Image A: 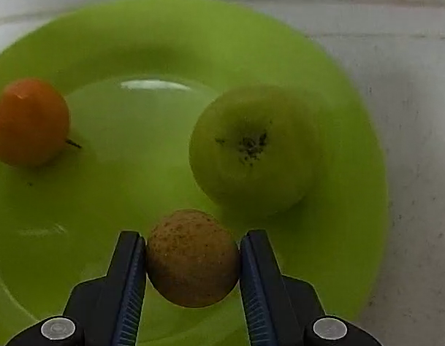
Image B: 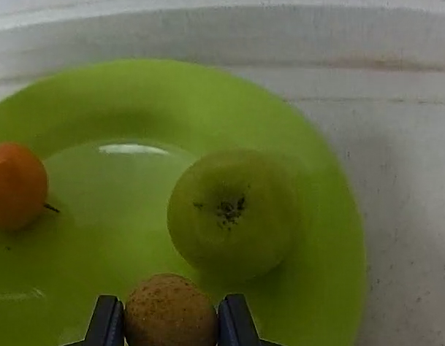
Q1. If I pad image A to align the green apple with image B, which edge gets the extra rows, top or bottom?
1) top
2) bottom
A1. 1

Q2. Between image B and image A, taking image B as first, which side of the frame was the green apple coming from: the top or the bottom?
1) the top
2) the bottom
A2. 2

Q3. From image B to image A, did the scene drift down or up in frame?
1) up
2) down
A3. 1

